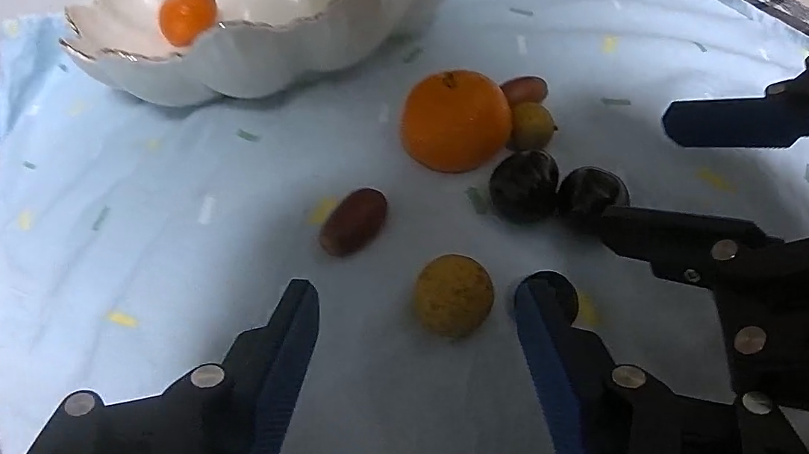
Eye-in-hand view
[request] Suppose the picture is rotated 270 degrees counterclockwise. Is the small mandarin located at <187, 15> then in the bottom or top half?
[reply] top
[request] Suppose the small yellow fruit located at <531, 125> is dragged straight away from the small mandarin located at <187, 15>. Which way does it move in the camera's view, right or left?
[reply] right
